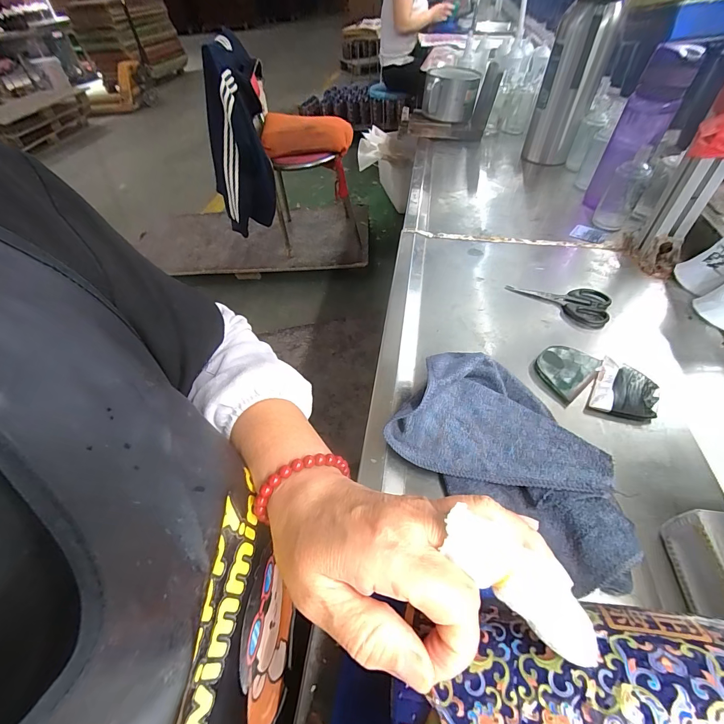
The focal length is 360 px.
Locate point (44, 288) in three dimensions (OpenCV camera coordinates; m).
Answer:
(-0.142, -0.033, 0.160)

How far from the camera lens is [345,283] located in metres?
1.83

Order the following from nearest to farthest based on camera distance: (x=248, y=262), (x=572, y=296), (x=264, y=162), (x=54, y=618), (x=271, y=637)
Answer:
(x=54, y=618)
(x=271, y=637)
(x=572, y=296)
(x=264, y=162)
(x=248, y=262)

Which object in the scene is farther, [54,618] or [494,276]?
[494,276]

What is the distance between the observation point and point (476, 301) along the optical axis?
0.52 metres

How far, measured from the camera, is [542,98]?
77.2 centimetres

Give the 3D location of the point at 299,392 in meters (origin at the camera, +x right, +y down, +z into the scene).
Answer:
(-0.051, 0.025, 0.293)

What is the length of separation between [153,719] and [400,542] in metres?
0.10

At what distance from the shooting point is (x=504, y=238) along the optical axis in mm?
622

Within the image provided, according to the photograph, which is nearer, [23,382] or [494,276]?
[23,382]

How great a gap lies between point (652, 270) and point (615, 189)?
192 mm

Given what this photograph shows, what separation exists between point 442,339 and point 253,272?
1.40 meters

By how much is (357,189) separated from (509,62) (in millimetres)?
1290

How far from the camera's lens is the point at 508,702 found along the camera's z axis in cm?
14.4

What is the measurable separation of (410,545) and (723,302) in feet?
1.83

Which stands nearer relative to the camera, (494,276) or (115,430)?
(115,430)

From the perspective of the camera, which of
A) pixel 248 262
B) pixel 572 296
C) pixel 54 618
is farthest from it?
pixel 248 262

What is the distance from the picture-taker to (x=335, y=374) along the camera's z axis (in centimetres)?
121.6

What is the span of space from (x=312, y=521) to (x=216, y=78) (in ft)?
4.77

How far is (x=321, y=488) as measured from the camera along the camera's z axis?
204 mm

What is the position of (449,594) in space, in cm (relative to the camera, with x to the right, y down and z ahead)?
(3.6, 9.5, 14.6)

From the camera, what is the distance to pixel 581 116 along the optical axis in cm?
76.8

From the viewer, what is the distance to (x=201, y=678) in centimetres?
17.4
